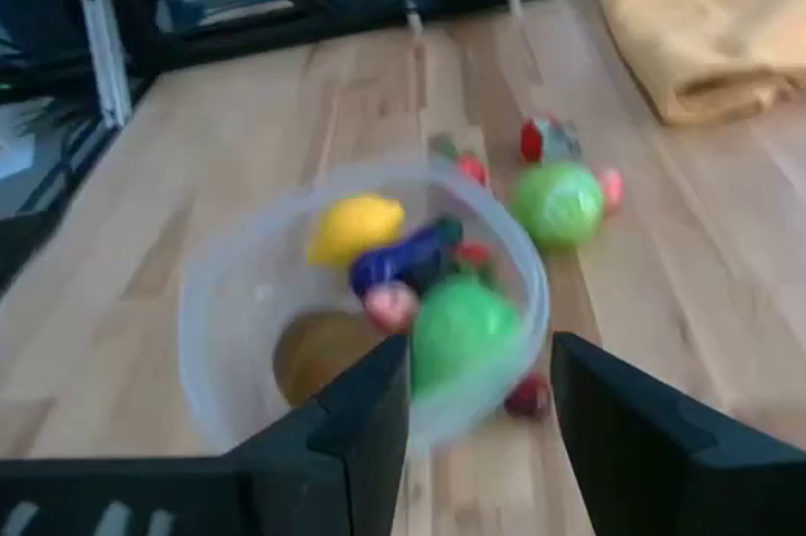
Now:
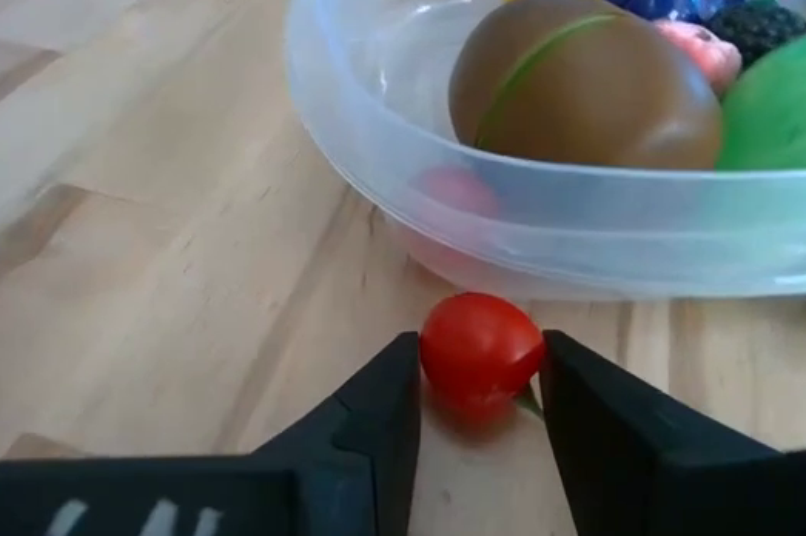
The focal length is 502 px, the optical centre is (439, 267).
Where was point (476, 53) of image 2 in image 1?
[275, 352]
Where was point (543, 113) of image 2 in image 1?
[308, 384]
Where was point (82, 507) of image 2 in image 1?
on the gripper
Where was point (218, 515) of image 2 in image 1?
on the gripper
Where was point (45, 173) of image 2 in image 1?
hidden
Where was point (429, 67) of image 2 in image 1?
[278, 316]
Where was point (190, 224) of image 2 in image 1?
hidden
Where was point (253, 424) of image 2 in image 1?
out of view
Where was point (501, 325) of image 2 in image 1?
hidden
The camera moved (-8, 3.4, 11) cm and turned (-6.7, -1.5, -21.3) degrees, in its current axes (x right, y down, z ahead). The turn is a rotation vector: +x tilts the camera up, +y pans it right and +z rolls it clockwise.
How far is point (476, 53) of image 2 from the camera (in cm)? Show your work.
In image 1: (275, 352)
Lens distortion: small
Without the rotation = (275, 352) rotated by (6.7, 1.5, 21.3) degrees = (281, 232)
Shift in x = 281 - 476 = -195 px
Pixels from centre = 281 - 439 = -158 px
Depth = (focal length * move right - pixels from centre * move ahead) / shift = (502 * (-8) - (-158) * 11) / (-195) = (-4016 - (-1738)) / (-195) = -2278 / (-195) = 11.7 cm
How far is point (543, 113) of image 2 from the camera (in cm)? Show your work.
In image 1: (308, 384)
Lens distortion: small
Without the rotation = (308, 384) rotated by (6.7, 1.5, 21.3) degrees = (301, 273)
Shift in x = 301 - 543 = -242 px
Pixels from centre = 301 - 439 = -138 px
Depth = (focal length * move right - pixels from centre * move ahead) / shift = (502 * (-8) - (-138) * 11) / (-242) = (-4016 - (-1518)) / (-242) = -2498 / (-242) = 10.3 cm
